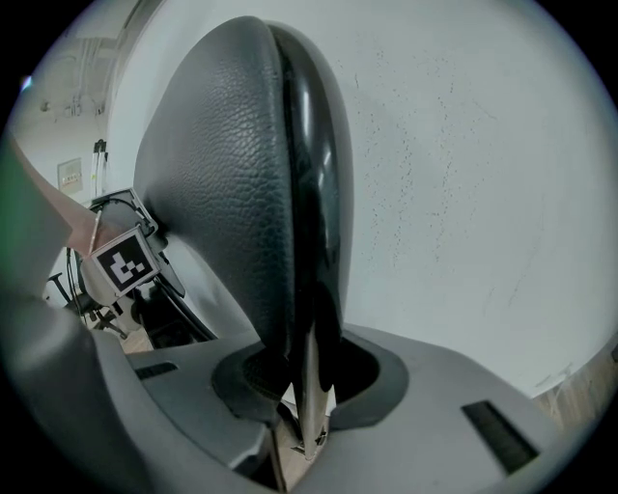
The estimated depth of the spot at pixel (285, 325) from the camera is 72 mm.
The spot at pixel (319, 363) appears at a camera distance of 80 mm.
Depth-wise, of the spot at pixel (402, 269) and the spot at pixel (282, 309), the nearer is the spot at pixel (282, 309).
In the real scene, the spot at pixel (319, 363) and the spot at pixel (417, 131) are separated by 179 mm, point to point.
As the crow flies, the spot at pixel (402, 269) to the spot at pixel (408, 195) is 58 mm.
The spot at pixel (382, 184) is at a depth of 100 mm.
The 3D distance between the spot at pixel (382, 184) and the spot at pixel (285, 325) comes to 116 mm.
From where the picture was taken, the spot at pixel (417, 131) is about 78 mm away.
